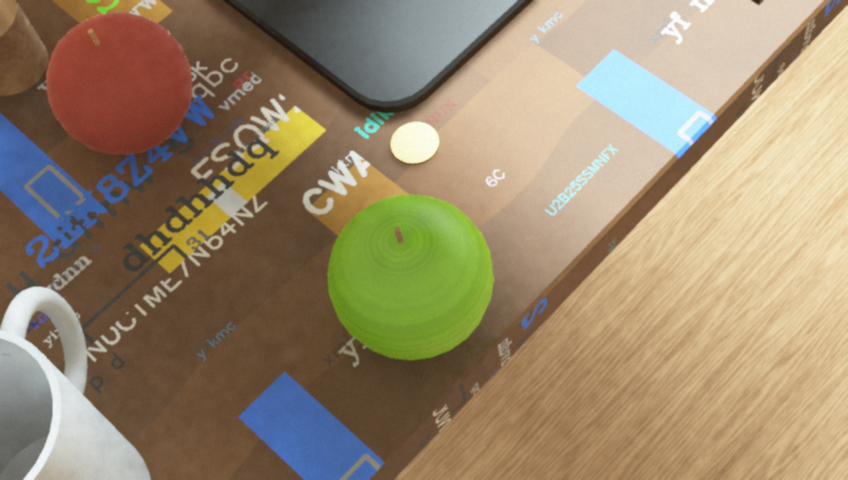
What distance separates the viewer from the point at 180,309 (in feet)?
1.976

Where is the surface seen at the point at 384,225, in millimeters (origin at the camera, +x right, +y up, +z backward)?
(-17, 6, -534)

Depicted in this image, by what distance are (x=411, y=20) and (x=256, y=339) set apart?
0.190 m

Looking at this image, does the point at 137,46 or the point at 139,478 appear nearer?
the point at 139,478

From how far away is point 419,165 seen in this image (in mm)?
625

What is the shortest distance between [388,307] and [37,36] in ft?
0.927

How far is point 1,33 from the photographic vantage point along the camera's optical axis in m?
0.642

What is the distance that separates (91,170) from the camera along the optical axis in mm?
647

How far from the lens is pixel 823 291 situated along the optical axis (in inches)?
61.70

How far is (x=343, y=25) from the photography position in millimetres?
660

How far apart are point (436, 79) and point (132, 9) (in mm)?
184

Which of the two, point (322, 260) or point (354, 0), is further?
point (354, 0)

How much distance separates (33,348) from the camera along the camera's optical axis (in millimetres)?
476

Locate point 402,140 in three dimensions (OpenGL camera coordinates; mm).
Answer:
(-11, 50, -631)

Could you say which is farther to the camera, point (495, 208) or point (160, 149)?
point (160, 149)

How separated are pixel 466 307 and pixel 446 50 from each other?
0.554ft

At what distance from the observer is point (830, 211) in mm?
1618
